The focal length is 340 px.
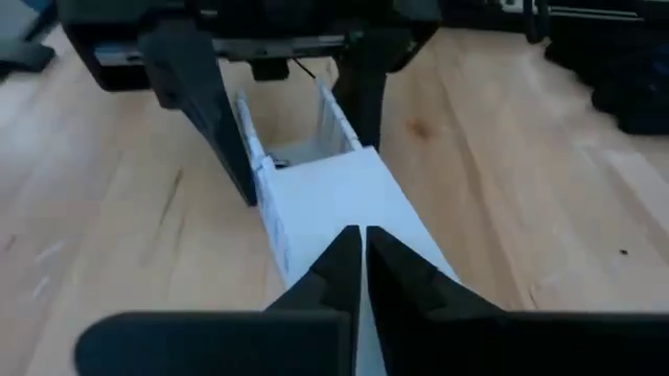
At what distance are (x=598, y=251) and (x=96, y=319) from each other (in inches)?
9.81

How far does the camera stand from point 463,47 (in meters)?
0.310

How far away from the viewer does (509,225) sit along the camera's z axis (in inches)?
7.52

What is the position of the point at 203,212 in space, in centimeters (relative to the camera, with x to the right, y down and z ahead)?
(-6.7, 1.3, 17.4)

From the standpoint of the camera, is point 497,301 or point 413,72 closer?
point 497,301

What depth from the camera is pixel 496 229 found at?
18.8cm

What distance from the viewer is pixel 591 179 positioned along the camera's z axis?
0.729 ft

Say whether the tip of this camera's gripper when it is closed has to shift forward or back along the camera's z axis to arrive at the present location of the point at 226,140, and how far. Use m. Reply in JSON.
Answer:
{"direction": "forward", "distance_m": 0.028}

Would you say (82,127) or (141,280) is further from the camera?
(82,127)

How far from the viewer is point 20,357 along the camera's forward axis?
126mm

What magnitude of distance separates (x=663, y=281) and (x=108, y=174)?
30.2 centimetres

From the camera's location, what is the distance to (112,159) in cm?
18.9

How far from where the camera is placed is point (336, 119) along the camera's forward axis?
0.508ft

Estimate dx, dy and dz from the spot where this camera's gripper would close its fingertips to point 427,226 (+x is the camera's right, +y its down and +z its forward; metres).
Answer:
(0.041, 0.003, 0.076)

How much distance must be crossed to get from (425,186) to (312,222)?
0.369 feet

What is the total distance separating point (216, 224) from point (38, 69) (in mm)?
180

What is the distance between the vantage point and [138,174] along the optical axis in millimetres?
184

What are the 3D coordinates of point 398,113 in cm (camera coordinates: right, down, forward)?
(4.7, -5.3, 24.3)

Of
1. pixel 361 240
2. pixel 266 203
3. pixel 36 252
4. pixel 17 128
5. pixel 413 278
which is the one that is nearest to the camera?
pixel 413 278

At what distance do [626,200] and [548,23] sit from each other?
20.0 cm

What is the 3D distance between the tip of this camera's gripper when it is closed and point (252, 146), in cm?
6.4

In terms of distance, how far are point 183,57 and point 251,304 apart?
106 millimetres

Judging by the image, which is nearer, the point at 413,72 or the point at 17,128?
the point at 17,128

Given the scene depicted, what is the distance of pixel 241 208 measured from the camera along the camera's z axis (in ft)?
0.585

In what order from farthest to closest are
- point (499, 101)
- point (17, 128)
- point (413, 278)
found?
1. point (499, 101)
2. point (17, 128)
3. point (413, 278)

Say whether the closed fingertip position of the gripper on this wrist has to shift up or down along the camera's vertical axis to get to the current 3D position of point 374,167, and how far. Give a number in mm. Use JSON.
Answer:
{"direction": "up", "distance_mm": 26}

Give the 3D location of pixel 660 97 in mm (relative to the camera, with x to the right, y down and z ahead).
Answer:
(245, -67, 252)
